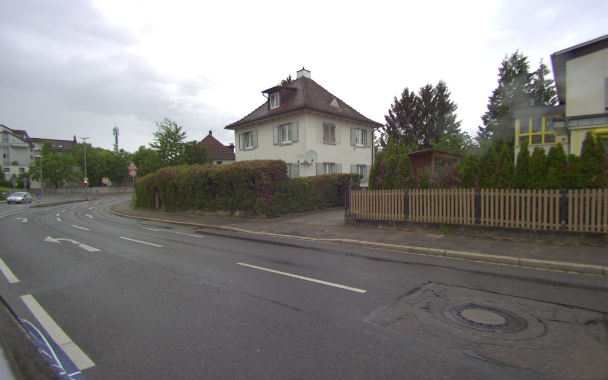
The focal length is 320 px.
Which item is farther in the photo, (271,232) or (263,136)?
(263,136)

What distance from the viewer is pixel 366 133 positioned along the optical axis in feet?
81.4

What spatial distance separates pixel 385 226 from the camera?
10253 mm

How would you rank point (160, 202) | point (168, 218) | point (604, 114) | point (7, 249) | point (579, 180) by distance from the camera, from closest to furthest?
point (579, 180) < point (7, 249) < point (604, 114) < point (168, 218) < point (160, 202)

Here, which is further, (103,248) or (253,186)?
(253,186)

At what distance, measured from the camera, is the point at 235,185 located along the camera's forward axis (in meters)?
14.8

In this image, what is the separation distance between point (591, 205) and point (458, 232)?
113 inches

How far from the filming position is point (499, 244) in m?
7.34

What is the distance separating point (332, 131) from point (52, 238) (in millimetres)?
16570

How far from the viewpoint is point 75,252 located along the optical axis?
819cm

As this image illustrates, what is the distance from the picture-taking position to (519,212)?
26.2 feet

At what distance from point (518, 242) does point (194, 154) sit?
30.3 meters

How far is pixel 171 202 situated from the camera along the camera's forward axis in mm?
20335

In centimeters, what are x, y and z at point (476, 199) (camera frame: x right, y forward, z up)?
(492, 876, -29)

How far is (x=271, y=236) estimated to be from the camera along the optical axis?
414 inches

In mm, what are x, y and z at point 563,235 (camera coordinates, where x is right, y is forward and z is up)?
(6126, 7324, -1053)

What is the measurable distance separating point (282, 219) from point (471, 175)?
25.0 ft

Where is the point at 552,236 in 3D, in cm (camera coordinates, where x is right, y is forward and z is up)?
(597, 744, -108)

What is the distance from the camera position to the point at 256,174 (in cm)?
1390

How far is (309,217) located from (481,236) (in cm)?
735

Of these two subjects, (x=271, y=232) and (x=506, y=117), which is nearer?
(x=271, y=232)

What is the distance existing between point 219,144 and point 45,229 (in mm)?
35128

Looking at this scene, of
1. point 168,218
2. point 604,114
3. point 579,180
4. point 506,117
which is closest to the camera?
point 579,180
